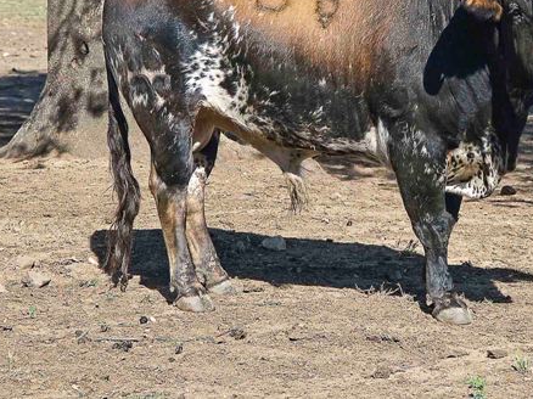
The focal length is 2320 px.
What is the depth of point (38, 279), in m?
12.578
